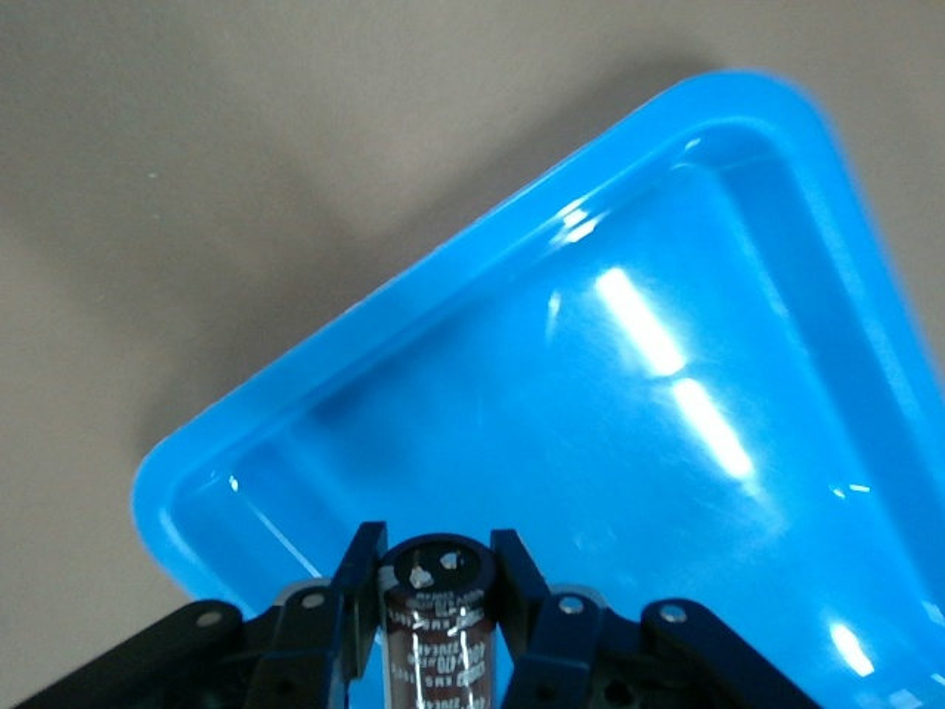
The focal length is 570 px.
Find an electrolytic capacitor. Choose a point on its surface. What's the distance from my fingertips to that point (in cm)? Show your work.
Where the fingertips would meet: at (441, 577), depth: about 16.4 cm
Electrolytic capacitor: at (436, 621), depth: about 12.2 cm
Ahead = object depth - fingertip depth = 12.2 - 16.4 = -4.2 cm
Right of the fingertips: about 0.2 cm
Down from the fingertips: about -0.6 cm
Straight-line distance = sqrt(ahead^2 + right^2 + down^2) = sqrt((-4.2)^2 + 0.2^2 + (-0.6)^2) = 4.2 cm
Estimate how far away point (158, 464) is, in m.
0.187
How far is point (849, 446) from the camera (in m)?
0.222
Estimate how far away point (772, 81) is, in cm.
15.4
